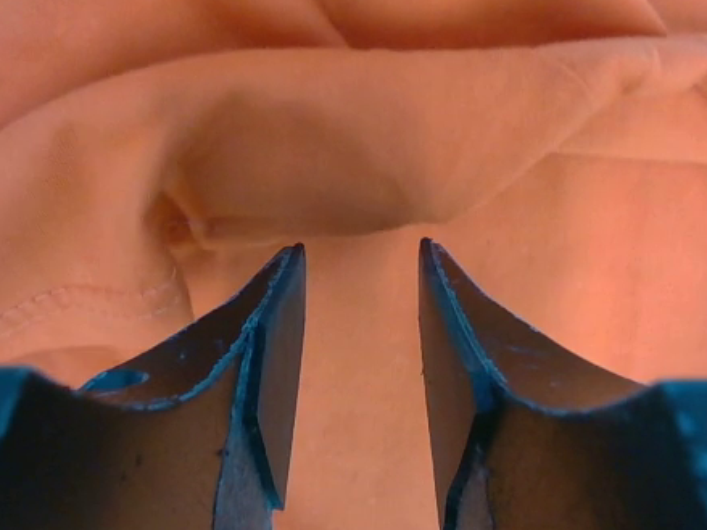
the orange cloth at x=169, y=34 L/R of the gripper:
left
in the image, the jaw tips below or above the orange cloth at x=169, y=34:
below
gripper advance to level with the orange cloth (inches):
1.3
